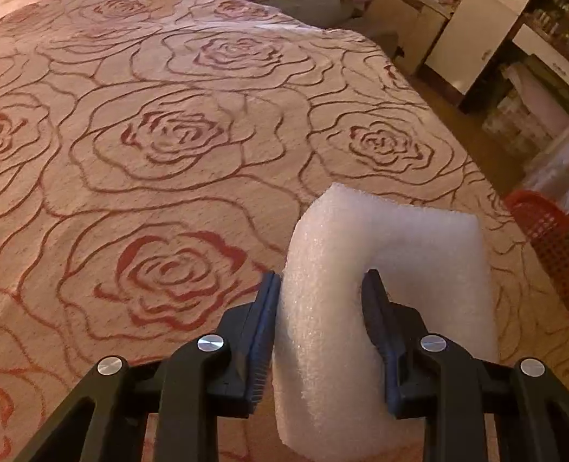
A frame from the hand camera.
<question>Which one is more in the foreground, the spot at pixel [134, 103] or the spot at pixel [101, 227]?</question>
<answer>The spot at pixel [101, 227]</answer>
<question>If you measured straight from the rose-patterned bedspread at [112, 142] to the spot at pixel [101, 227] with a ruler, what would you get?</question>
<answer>2.3 in</answer>
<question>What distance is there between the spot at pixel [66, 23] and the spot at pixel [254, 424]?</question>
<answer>16.3 in</answer>
